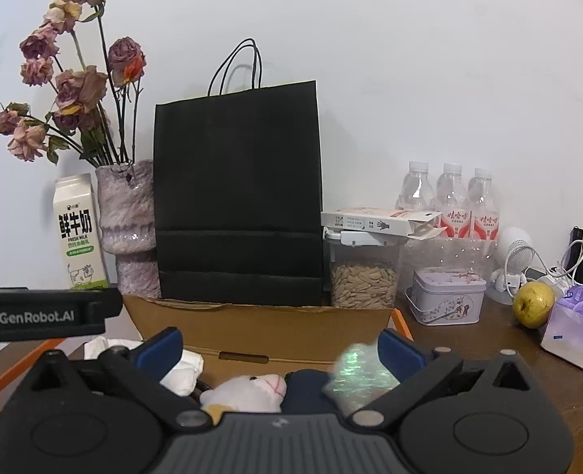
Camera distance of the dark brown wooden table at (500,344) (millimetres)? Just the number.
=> 307
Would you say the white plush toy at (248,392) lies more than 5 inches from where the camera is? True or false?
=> true
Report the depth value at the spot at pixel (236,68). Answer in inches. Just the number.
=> 18.2
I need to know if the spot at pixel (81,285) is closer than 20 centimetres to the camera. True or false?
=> false
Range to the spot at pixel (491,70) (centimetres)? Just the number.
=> 39.7
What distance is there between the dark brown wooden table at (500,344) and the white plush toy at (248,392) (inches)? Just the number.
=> 13.1
